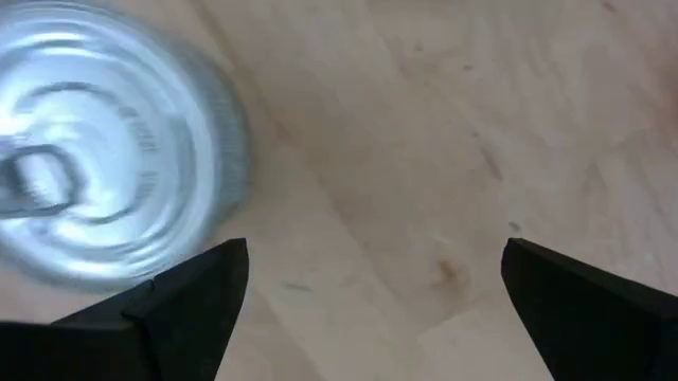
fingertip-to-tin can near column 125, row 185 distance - 0.08 m.
